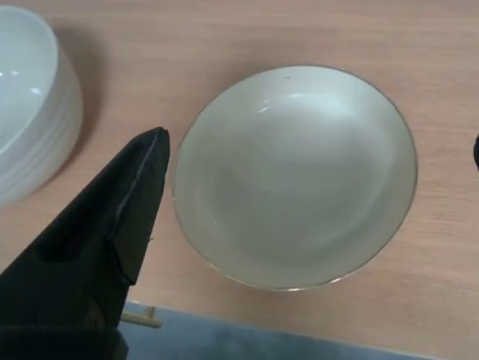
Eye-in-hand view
Input: The bowl at [295, 175] — how wide is it in reality, in inches?
Output: 5.5
Input: From where this photo was taken, how far away is the bowl at [295, 175], in inches?
Output: 9.5
